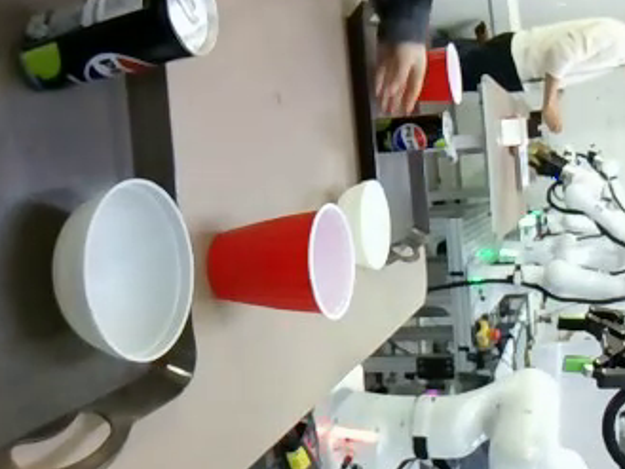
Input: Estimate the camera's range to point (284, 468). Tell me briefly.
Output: Roughly 1036 mm from the viewpoint.
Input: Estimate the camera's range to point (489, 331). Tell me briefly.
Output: Roughly 2873 mm from the viewpoint.
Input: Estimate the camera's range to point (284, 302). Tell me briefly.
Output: Roughly 582 mm from the viewpoint.
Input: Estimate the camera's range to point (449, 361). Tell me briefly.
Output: Roughly 2941 mm from the viewpoint.
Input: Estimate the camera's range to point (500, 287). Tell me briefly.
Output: Roughly 3023 mm from the viewpoint.
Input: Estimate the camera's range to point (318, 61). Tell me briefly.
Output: Roughly 891 mm from the viewpoint.
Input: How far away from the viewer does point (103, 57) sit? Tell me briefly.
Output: Looks like 386 mm.
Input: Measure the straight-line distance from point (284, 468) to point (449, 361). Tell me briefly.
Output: ~2020 mm
